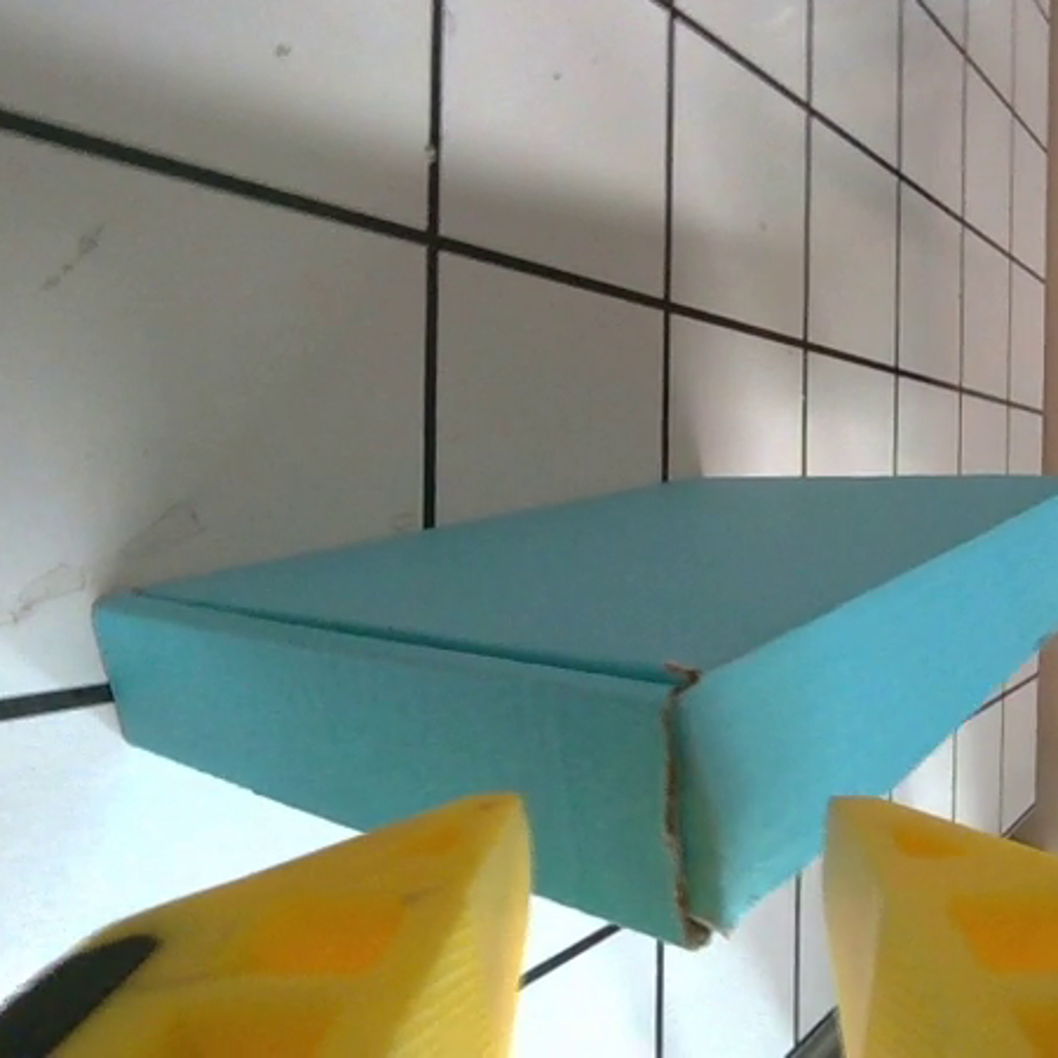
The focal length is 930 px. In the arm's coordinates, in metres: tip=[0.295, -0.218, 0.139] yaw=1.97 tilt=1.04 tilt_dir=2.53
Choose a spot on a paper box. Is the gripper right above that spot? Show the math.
Paper box: at (676, 665)
Going straight down, the gripper lands at: (83, 692)
Offset right in the picture ≈ 0.010 m
Offset up in the picture ≈ 0.016 m
Picture right, in the arm's axes = (cos(yaw), sin(yaw)) = (cos(1.97), sin(1.97)) = (-0.389, 0.921)
Picture up, in the arm's axes = (-sin(yaw), cos(yaw)) = (-0.921, -0.389)
Move = offset right × picture right + offset up × picture up = 0.010 × (-0.389, 0.921) + 0.016 × (-0.921, -0.389) = (-0.019, 0.003) m
Goal = tip + move = (0.295, -0.218) + (-0.019, 0.003) = (0.276, -0.215) m
Distance to move = √((-0.019)² + 0.003²) = 0.019 m
Lined up (within 0.02 m)? 0.019 < 0.02, so yes
